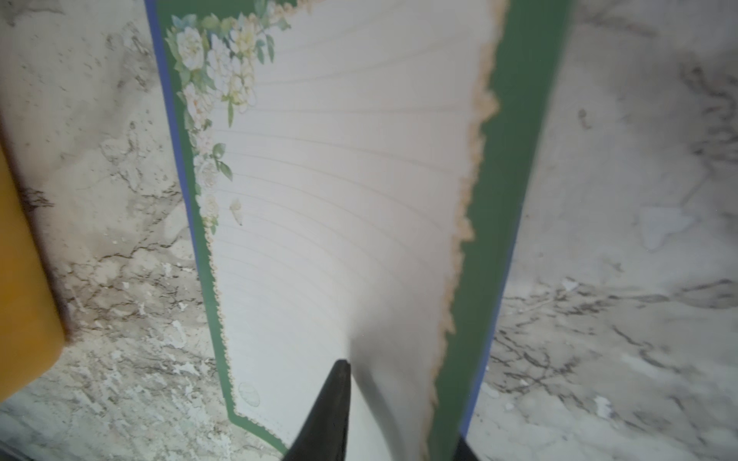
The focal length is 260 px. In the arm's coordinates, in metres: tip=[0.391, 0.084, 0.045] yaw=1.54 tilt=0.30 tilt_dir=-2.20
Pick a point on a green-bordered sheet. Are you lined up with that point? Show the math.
Green-bordered sheet: at (339, 179)
Where the gripper would land: (391, 312)
Offset right in the image ≈ -0.024 m
Offset up in the image ≈ 0.062 m
Image right, in the arm's axes = (cos(yaw), sin(yaw)) = (cos(1.54), sin(1.54)) = (0.031, 1.000)
Image up, in the arm's axes = (-sin(yaw), cos(yaw)) = (-1.000, 0.031)
Move = offset right · image right + offset up · image up = -0.024 · (0.031, 1.000) + 0.062 · (-1.000, 0.031) = (-0.063, -0.022) m
Target = tip + move = (0.391, 0.084) + (-0.063, -0.022) = (0.328, 0.062) m
Distance to move = √((-0.063)² + (-0.022)²) = 0.067 m
Lined up (within 0.02 m)? 0.067 ≥ 0.02, so no
